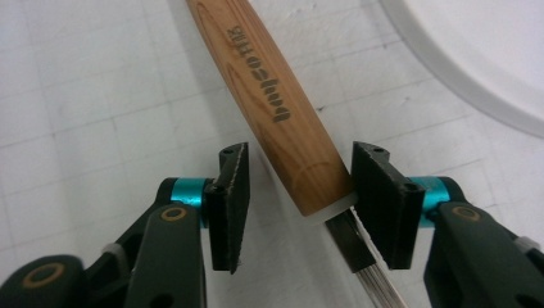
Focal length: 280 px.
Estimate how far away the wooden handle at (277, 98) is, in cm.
9.2
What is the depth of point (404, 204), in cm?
6.4
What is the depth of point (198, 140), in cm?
11.3
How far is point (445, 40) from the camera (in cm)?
10.9
